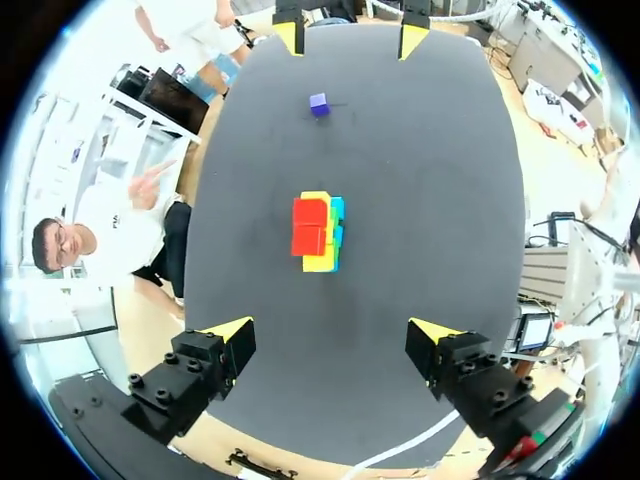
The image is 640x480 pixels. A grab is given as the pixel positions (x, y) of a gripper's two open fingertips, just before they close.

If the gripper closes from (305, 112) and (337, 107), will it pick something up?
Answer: Yes

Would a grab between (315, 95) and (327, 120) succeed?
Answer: Yes

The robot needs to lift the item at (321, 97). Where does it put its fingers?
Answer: [[308, 110], [333, 104]]

